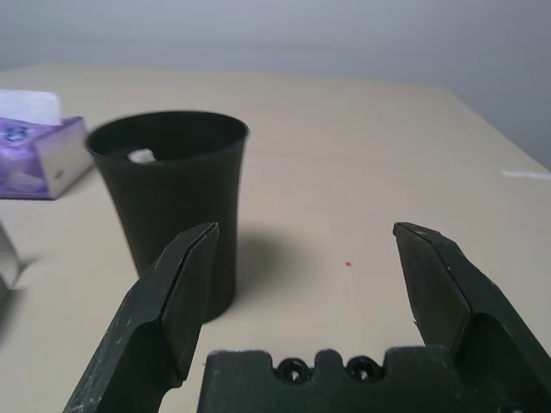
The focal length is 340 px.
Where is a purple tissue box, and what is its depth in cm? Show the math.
Location: (43, 158)
Opposite edges: (46, 126), (46, 198)
Apparent size = 198 - 126 = 72 px
True size: about 7.1 cm
Depth = focal length * true size / apparent size = 340 * 7.1 / 72 = 33.5 cm
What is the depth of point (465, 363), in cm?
8.0
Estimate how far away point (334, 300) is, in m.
0.229
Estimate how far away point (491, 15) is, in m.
1.134
